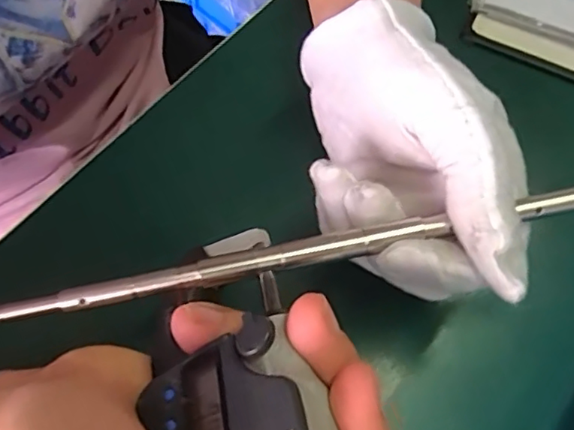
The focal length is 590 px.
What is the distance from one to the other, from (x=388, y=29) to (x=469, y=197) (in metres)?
0.068

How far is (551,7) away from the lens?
304 mm

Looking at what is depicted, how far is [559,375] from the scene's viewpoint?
0.253 meters

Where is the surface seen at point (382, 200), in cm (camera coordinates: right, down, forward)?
(3.2, -0.5, 19.8)

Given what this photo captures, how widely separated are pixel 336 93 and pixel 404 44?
0.109 feet

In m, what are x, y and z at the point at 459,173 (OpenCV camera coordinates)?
(0.054, -0.013, 0.184)

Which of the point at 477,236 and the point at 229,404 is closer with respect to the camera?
the point at 229,404

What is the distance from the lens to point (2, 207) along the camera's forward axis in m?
0.369

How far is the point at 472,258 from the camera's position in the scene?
0.185 metres

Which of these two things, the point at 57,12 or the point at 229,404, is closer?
the point at 229,404

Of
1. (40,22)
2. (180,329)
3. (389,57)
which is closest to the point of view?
(180,329)

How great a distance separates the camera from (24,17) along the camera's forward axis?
25.8cm

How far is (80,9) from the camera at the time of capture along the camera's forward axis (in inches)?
10.78

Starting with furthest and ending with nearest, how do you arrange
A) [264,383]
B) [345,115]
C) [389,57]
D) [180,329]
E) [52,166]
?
1. [52,166]
2. [345,115]
3. [389,57]
4. [180,329]
5. [264,383]

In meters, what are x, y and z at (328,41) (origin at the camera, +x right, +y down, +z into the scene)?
(0.016, -0.066, 0.222)

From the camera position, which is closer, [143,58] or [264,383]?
[264,383]

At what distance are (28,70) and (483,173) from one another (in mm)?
208

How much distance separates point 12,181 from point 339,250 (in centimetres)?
24.8

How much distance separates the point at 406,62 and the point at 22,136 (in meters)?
0.233

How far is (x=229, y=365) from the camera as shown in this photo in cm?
16.3

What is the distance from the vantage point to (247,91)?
0.314 m

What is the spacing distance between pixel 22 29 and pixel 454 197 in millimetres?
201

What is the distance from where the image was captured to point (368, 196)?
0.198 meters
